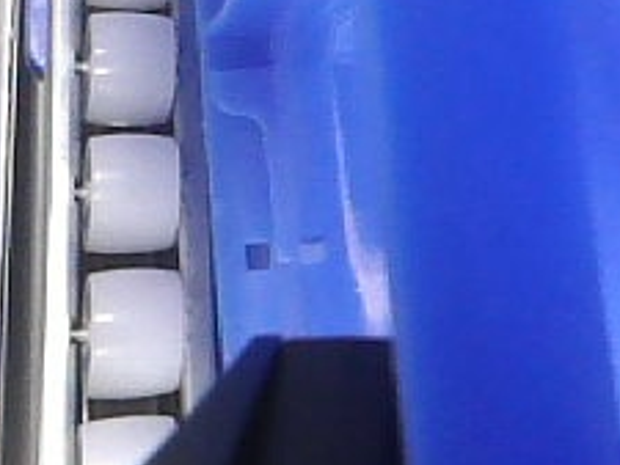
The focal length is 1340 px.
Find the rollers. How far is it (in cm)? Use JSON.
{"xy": [125, 67], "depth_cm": 34.6}
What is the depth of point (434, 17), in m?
0.094
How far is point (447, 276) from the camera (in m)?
0.089
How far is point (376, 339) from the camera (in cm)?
10.2
